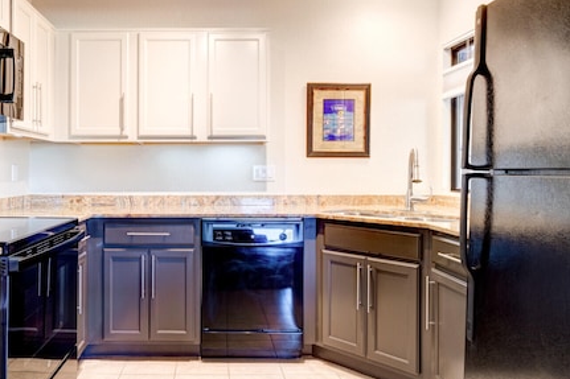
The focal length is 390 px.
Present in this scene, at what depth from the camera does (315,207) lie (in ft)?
9.89

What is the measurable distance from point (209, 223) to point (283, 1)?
72.6 inches

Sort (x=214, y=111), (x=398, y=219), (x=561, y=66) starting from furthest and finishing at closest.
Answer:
(x=214, y=111)
(x=398, y=219)
(x=561, y=66)

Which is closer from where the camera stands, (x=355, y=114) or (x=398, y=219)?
(x=398, y=219)

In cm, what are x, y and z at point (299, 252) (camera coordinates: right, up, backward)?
(8, -40, -256)

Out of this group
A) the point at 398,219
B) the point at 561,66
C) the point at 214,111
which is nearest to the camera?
the point at 561,66

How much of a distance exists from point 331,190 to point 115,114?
172 cm

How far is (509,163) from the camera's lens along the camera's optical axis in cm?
114

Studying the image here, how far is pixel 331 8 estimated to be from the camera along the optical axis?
10.1 feet

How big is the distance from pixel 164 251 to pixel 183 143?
2.67ft

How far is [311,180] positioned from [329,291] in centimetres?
94

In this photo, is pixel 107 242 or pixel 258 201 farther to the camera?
pixel 258 201

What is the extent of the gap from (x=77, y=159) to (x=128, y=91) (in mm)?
742

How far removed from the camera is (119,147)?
296cm

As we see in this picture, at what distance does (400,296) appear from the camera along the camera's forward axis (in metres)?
2.27

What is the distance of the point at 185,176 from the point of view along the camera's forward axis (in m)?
3.03

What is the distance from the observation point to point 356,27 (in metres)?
3.12

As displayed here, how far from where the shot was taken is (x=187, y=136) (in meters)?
2.73

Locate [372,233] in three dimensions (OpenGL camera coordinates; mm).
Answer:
(492, -248, -2352)

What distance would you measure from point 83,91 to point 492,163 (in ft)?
8.33

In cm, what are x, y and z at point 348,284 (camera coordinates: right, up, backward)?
(37, -57, -246)

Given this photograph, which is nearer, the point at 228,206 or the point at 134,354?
the point at 134,354

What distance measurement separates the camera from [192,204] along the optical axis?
3.00 meters
